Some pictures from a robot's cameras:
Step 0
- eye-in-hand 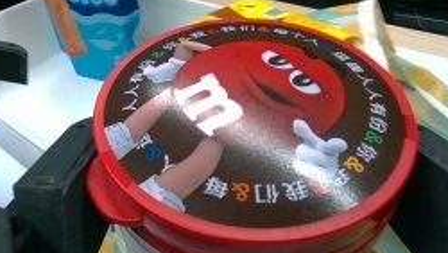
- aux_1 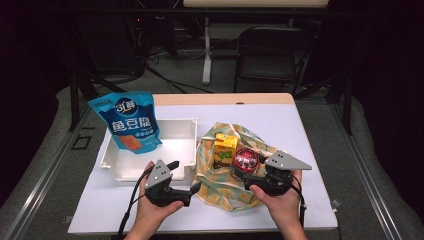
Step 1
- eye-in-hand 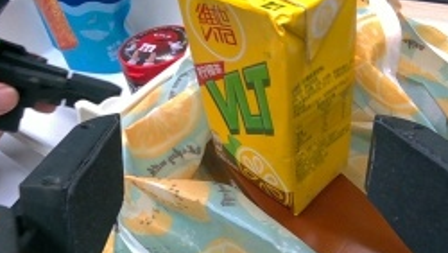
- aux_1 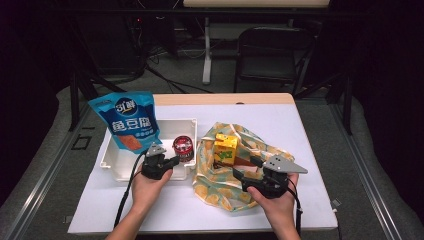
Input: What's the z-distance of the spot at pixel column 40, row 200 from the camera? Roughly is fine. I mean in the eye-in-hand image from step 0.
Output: around 66mm
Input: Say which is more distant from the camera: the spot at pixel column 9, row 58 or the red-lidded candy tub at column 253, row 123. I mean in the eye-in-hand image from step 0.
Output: the spot at pixel column 9, row 58
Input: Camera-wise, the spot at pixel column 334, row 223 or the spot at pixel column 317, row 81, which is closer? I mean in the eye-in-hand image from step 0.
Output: the spot at pixel column 334, row 223
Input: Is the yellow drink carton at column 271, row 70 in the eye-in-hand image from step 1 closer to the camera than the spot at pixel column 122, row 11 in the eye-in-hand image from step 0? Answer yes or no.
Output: yes
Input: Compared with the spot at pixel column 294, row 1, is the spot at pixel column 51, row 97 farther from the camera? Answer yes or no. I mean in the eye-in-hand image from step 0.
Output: no
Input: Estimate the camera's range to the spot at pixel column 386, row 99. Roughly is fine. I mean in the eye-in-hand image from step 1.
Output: around 165mm
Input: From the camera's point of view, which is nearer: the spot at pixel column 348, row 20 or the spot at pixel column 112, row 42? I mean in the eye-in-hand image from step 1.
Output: the spot at pixel column 348, row 20
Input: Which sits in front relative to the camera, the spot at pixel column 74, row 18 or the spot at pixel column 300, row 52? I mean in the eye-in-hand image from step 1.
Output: the spot at pixel column 300, row 52
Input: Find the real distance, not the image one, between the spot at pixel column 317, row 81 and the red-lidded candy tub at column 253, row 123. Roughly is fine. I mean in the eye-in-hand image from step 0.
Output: around 20mm
